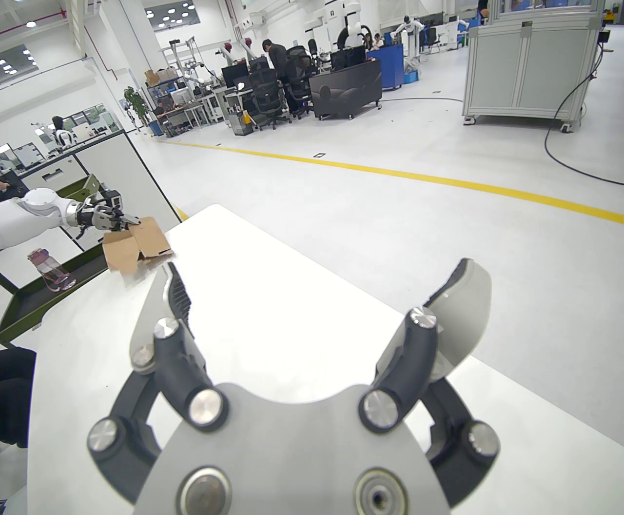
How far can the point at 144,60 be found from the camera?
3.379 metres

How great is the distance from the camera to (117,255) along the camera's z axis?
23.00 inches

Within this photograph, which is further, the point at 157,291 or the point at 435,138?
the point at 435,138

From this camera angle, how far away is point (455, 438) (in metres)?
0.063

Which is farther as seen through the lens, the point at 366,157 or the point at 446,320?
the point at 366,157

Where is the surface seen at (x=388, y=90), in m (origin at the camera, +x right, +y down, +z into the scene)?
(1.419, -2.721, 4.031)

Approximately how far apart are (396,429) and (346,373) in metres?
0.286

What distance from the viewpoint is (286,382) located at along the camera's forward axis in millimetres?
317

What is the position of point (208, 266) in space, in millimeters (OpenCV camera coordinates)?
(-239, 54, 554)

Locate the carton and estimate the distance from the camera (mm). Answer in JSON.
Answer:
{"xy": [137, 243], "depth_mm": 616}

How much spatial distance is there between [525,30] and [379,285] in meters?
2.308

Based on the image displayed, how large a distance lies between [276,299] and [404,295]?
82.3cm

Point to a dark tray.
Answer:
(29, 302)

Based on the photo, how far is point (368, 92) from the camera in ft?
10.419

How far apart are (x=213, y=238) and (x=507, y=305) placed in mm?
1144

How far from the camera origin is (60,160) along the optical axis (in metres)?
1.096

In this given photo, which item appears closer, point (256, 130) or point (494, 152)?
point (494, 152)

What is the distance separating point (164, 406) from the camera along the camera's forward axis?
33.0cm

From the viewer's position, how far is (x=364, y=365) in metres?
0.308
